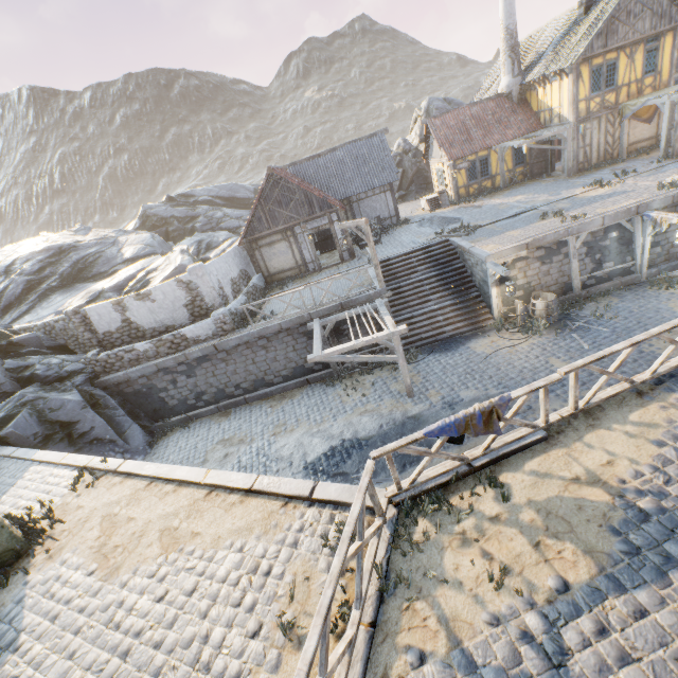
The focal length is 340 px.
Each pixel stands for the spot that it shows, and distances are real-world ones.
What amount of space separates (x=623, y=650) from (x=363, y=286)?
1253 cm

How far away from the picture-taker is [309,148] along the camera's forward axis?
77.6 m

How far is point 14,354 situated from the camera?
15172mm

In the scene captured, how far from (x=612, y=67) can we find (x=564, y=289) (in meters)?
14.7

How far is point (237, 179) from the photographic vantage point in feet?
244

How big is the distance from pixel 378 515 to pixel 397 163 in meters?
33.2

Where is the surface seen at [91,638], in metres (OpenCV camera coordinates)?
(-3.99, 4.82, 5.46)

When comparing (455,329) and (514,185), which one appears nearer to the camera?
(455,329)

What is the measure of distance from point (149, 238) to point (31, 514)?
78.1 ft

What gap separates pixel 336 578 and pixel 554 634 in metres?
2.57

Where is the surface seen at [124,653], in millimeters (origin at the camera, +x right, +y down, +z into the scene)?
(-3238, 4741, 5117)

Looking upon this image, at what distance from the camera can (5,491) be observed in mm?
9992

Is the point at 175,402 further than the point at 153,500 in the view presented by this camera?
Yes

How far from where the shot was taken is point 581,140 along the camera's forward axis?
20.7m

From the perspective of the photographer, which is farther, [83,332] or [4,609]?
[83,332]

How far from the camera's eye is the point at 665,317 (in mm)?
12633

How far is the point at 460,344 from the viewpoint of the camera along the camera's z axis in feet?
49.6

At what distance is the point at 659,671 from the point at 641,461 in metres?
2.73

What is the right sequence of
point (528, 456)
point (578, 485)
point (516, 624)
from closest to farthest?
point (516, 624) < point (578, 485) < point (528, 456)

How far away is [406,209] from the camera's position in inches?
1133

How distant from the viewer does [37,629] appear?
588cm

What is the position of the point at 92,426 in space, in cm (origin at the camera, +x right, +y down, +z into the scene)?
(-1044, 371, 1438)

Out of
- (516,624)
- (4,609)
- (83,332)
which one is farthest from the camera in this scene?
(83,332)
